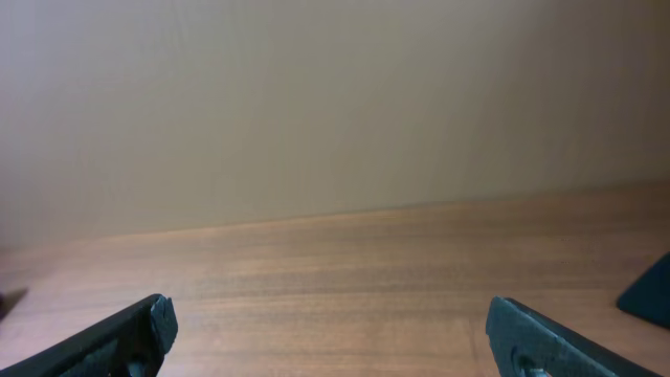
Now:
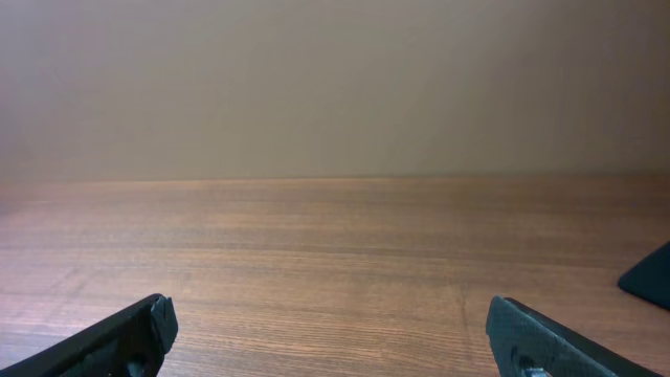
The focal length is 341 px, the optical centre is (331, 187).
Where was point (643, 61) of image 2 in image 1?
[619, 83]
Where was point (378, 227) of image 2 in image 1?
[388, 263]
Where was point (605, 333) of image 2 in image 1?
hidden
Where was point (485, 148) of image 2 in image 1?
[482, 174]
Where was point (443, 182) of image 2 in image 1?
[446, 210]
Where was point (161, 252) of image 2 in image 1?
[188, 305]
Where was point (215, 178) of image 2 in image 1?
[230, 224]
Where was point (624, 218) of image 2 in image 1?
[620, 234]
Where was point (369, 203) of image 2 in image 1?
[377, 238]
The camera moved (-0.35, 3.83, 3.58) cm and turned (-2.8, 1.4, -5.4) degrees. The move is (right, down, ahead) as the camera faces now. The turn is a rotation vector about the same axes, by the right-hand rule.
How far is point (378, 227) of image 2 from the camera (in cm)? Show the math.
In image 1: (388, 263)
Lens distortion: small
Without the rotation = (388, 263) rotated by (2.8, -1.4, 5.4) degrees = (372, 250)
Parallax in y = 250 − 227 = 23 px
Pixels from centre = 250 − 187 = 63 px
Depth = (focal length × move down − pixels from centre × move ahead) / parallax = (341 × 3.83 − 63 × 3.58) / 23 = (1306.03 − 225.54) / 23 = 1080.49 / 23 = 47.0 cm
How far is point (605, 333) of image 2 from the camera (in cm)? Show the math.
In image 1: hidden, so can't triangulate
Estimated depth ≈ 29.3 cm
